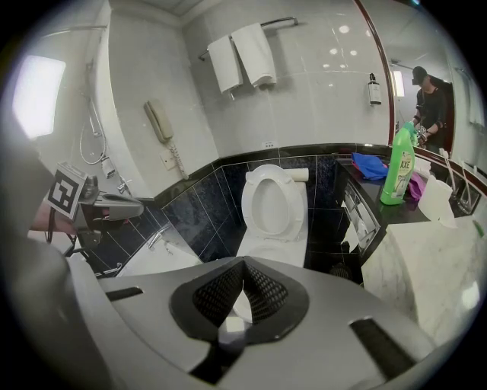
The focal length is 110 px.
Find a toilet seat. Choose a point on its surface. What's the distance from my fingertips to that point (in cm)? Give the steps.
Where the fingertips would meet: pixel (237, 249), depth: about 10.7 cm
Toilet seat: pixel (272, 207), depth: about 65.2 cm
Forward = object depth - fingertip depth = 65.2 - 10.7 = 54.5 cm
Right of the fingertips: about 17.1 cm
Down from the fingertips: about 1.6 cm
Distance = sqrt(forward^2 + right^2 + down^2) = sqrt(54.5^2 + 17.1^2 + 1.6^2) = 57.1 cm
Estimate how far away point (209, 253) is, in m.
0.79
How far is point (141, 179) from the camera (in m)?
0.40
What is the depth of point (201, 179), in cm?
72.3
